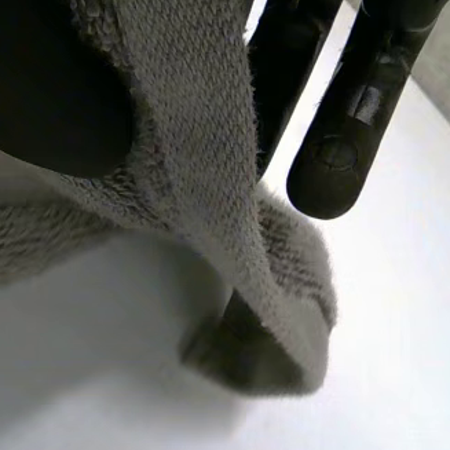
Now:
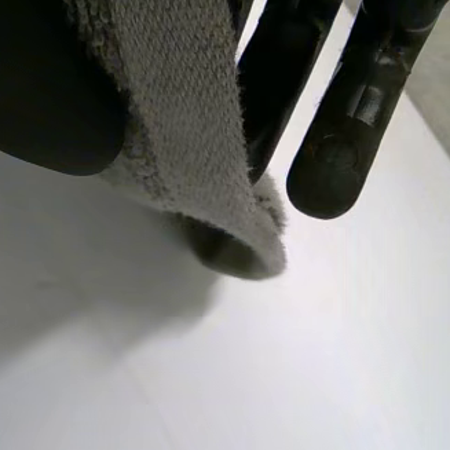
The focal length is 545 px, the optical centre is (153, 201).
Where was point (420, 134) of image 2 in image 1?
out of view
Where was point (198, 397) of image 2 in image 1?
out of view
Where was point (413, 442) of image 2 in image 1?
out of view
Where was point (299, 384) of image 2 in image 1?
out of view
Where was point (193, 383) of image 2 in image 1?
out of view
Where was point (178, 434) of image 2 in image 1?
out of view
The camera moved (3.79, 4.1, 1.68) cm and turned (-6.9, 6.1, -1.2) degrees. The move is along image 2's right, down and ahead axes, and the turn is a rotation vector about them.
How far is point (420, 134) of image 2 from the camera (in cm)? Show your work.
Same point in image 1: out of view, so can't triangulate
Depth ≈ 55.6 cm
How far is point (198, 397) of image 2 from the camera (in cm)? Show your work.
Same point in image 1: out of view, so can't triangulate
Depth ≈ 18.5 cm
